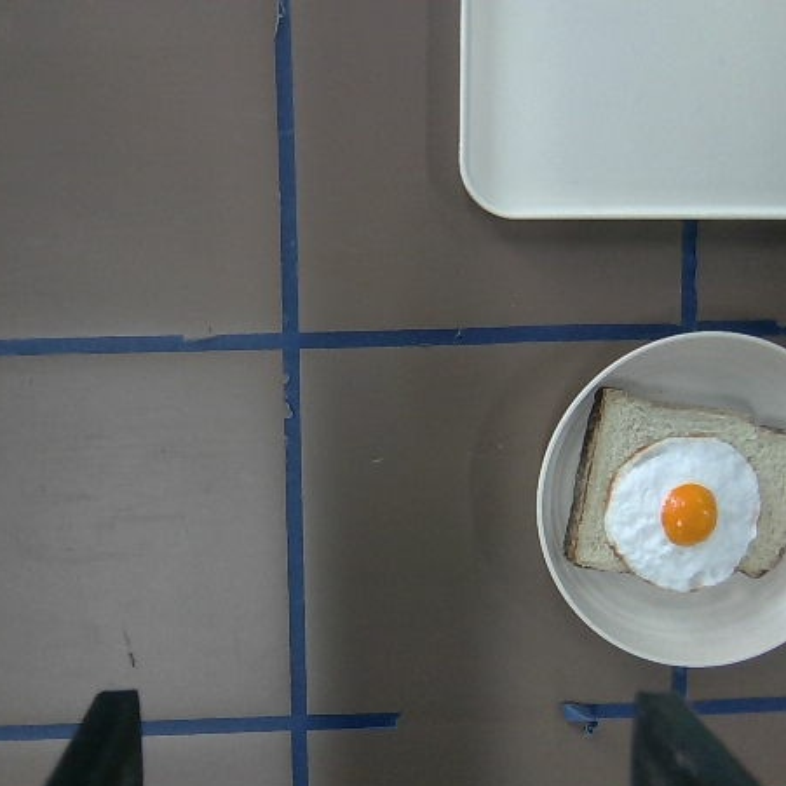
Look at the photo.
Question: Before the grasp: does the fried egg located at <684, 501> fit within a 9 in grip aperture?
[A] Yes [B] No
Answer: A

Question: Find the distance between the fried egg located at <684, 501> and the bread located at <624, 422>. Give it in inches. Roughly is fine.
Answer: 2 in.

Question: Work out how far the bread located at <624, 422> is from the camera's viewpoint.
[A] 7 in [B] 19 in [C] 11 in
Answer: B

